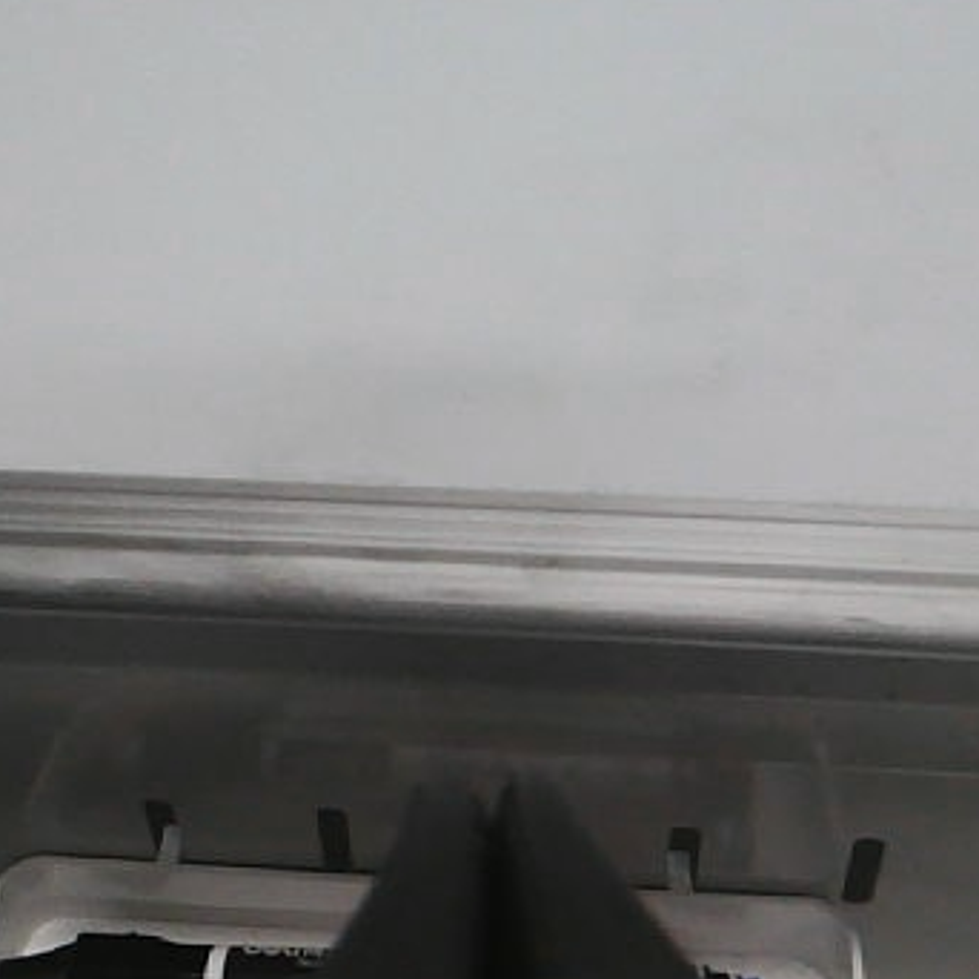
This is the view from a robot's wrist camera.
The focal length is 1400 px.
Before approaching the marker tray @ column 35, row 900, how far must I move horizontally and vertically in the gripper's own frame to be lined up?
4.3in to the left, 5.3in down

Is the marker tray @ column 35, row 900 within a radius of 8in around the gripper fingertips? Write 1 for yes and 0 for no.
0

